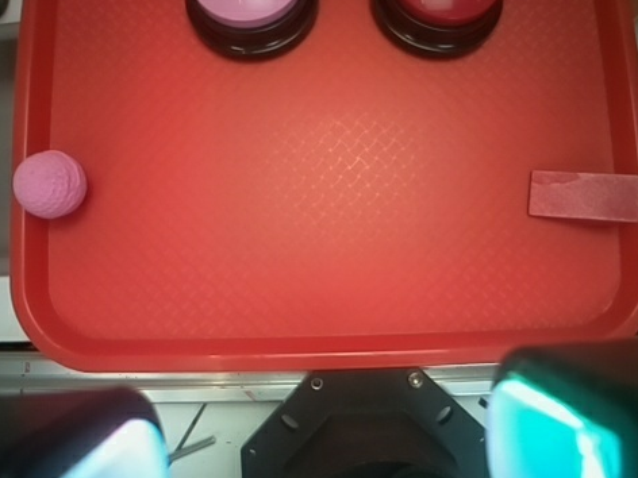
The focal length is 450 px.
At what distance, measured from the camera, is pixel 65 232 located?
0.292 m

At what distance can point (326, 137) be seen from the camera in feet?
0.974

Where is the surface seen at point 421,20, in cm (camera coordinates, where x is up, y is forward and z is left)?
(13.9, 28.1, -6.4)

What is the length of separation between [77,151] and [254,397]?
0.201 meters

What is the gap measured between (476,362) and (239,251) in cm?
16.5

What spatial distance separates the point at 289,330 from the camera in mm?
284

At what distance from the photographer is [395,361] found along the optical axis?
269 millimetres

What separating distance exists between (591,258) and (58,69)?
38.2 centimetres

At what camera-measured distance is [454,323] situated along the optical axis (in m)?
0.283

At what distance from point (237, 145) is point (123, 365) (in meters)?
0.157

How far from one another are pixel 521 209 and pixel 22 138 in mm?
328

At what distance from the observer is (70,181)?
0.901ft

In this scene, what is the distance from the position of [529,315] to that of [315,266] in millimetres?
143

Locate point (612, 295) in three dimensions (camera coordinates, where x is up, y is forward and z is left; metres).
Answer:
(-0.036, 0.279, -0.193)

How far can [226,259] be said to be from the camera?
0.289m

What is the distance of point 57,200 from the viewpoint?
27.2 centimetres

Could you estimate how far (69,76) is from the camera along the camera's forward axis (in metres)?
0.302

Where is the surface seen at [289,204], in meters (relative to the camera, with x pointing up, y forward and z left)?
(0.022, 0.293, 0.019)
